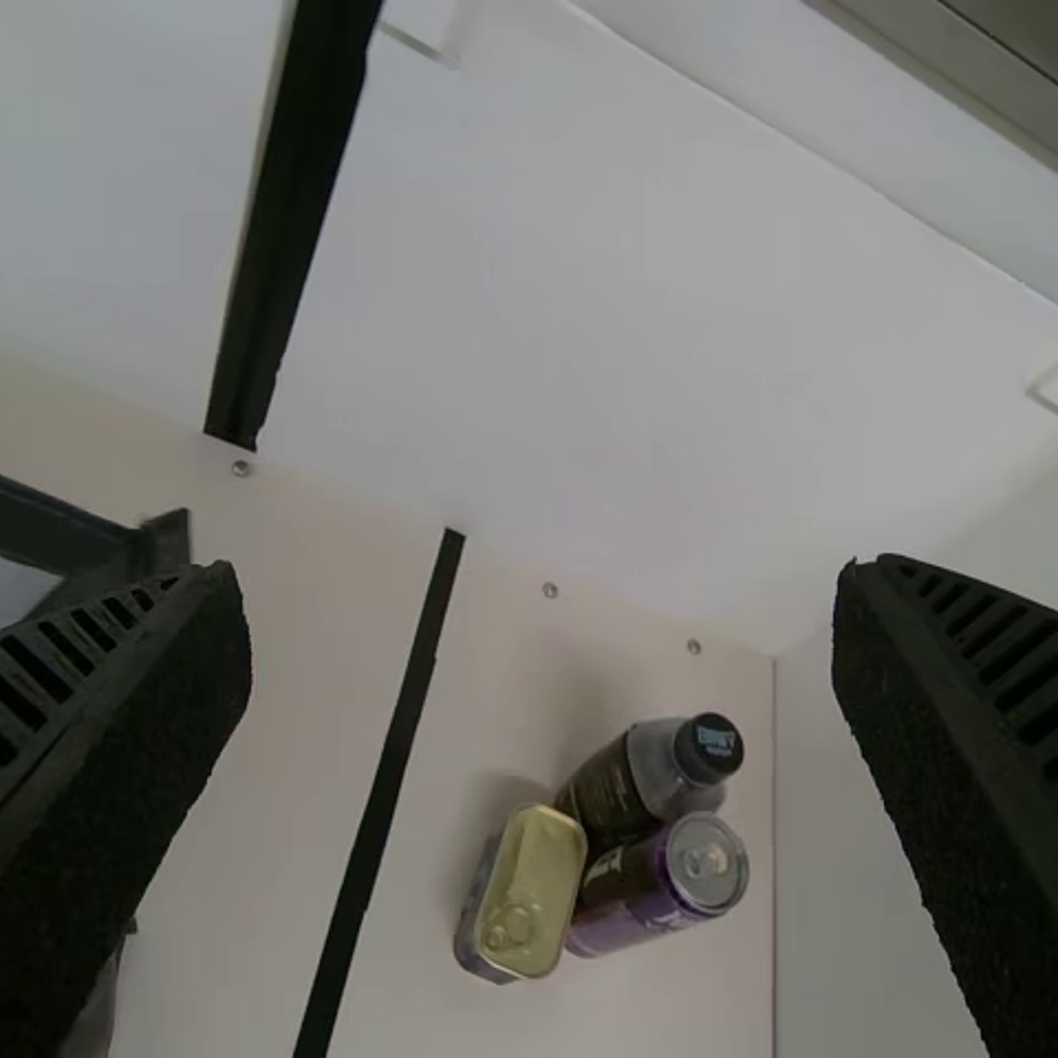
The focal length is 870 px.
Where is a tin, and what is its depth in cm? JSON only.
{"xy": [525, 895], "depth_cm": 52.8}
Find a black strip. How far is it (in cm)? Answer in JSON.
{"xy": [393, 772], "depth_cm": 57.7}
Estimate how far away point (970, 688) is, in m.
0.09
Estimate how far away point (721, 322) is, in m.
0.52
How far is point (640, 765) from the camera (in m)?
0.53
